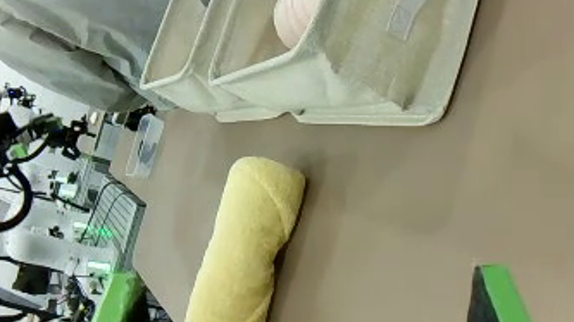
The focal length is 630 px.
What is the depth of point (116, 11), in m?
1.467
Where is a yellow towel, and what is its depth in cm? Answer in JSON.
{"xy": [262, 191], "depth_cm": 60.7}
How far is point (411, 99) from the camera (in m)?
0.474
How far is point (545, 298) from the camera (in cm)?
33.7
